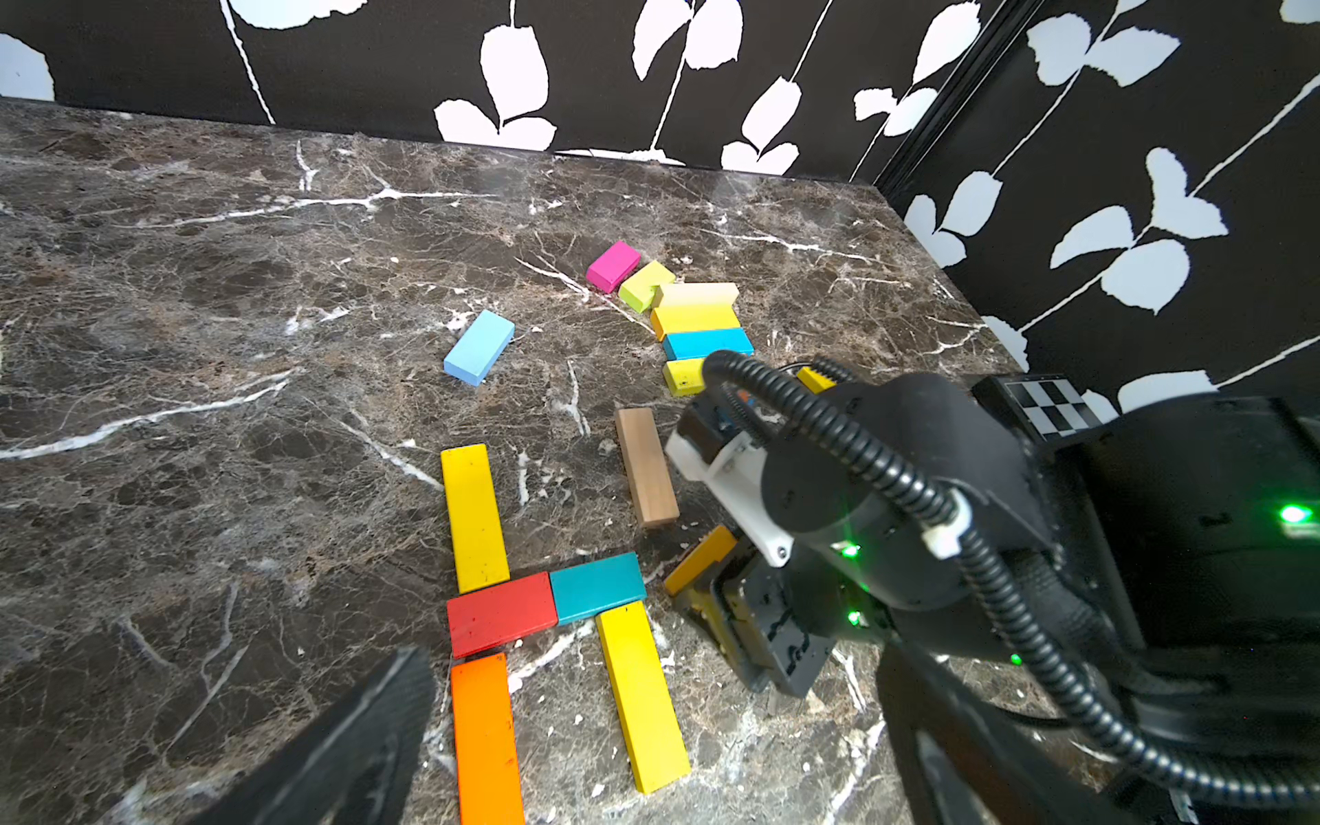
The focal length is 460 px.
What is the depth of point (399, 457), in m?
0.32
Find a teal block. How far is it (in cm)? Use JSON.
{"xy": [597, 588], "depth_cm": 29.9}
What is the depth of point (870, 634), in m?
0.21
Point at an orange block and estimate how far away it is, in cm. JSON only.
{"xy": [487, 736], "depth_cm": 24.3}
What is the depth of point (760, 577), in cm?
23.5
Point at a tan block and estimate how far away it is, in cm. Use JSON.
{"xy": [645, 467], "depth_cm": 35.7}
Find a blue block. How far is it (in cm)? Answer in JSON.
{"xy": [478, 348], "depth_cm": 36.6}
